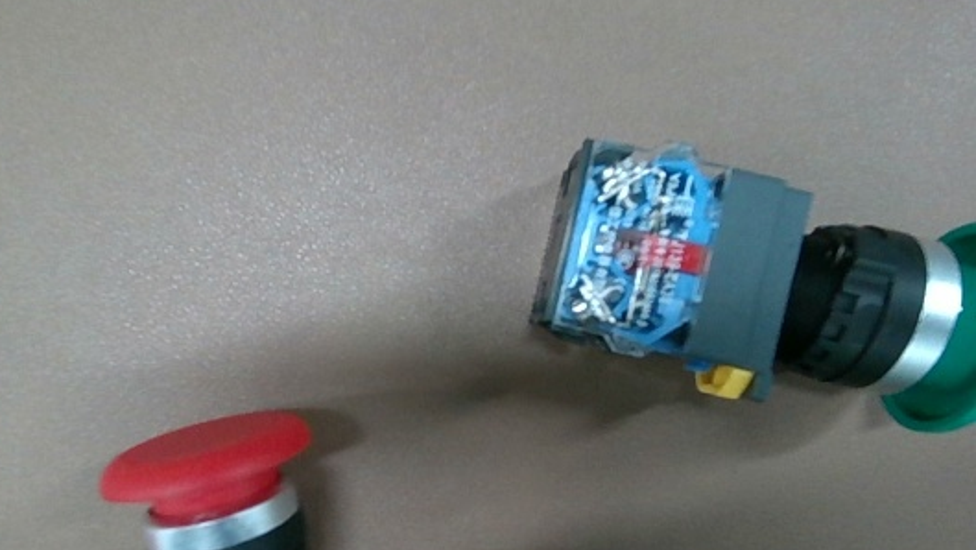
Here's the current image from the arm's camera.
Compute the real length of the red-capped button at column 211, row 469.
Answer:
about 3.9 centimeters
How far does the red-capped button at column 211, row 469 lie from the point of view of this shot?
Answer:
about 12.7 centimeters
